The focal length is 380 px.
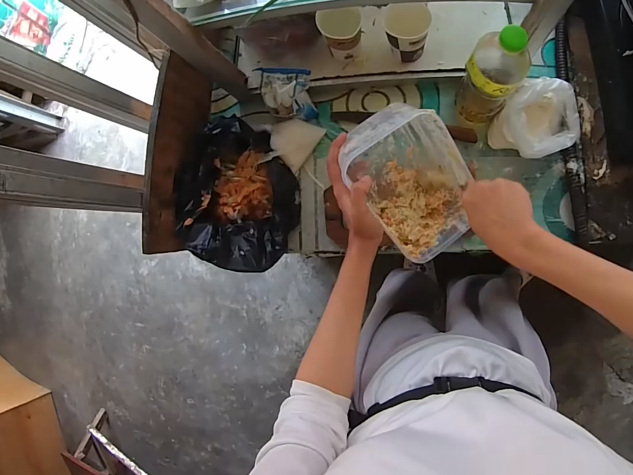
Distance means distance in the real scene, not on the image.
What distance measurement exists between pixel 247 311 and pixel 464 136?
125.2 cm

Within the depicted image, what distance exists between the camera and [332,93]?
24.22 inches

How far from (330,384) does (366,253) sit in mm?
160

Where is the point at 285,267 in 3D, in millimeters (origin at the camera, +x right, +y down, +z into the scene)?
(-125, 119, 1525)

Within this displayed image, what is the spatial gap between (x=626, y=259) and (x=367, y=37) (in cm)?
136.7

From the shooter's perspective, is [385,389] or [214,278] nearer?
[385,389]

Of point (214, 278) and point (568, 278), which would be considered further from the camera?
point (214, 278)

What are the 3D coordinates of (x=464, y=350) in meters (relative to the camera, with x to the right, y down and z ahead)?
(0.164, 0.136, 0.403)

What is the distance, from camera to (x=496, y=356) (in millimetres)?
392

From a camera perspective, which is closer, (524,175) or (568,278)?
(568,278)

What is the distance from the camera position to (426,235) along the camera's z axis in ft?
1.720

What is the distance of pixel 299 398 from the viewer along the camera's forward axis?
14.95 inches

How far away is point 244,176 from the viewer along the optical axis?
1.960 ft

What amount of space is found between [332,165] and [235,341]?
1333mm

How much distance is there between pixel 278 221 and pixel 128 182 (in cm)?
25.6

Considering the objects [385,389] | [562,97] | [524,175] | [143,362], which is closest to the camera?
[385,389]

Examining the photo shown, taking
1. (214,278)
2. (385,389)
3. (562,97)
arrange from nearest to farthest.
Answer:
(385,389), (562,97), (214,278)

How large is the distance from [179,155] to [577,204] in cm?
65.7

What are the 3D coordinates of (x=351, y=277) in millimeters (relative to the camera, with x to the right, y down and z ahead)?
(39, 46, 440)

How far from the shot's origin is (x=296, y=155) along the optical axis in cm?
61.0

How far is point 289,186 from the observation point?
0.613 meters

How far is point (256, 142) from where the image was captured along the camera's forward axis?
59.7 centimetres

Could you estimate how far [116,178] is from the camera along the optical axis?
55.2cm
